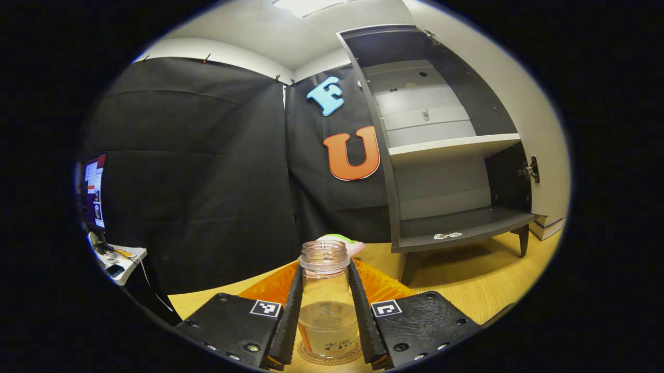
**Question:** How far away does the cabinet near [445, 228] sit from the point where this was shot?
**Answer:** About 29.7 centimetres

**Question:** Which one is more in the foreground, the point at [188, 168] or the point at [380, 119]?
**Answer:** The point at [380, 119]

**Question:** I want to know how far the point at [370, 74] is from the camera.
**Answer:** About 56.8 centimetres

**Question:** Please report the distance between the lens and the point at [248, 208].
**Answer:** About 76.1 centimetres

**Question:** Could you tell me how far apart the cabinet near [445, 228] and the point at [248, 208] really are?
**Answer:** About 81.8 centimetres

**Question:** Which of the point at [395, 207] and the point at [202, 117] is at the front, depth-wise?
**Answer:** The point at [395, 207]

